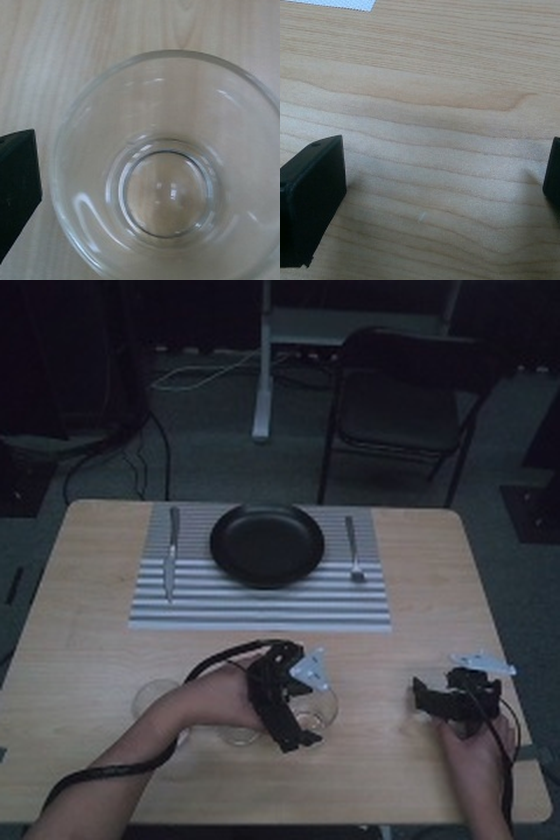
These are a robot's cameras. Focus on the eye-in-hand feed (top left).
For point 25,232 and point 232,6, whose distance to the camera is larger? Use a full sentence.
In this photo, of point 25,232 and point 232,6, the more distant one is point 232,6.

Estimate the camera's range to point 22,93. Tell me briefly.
Judging by eye, point 22,93 is 0.188 metres from the camera.

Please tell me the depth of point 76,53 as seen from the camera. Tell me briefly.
Judging by eye, point 76,53 is 0.194 metres from the camera.

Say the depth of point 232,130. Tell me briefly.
The camera sees point 232,130 at a depth of 0.174 metres.

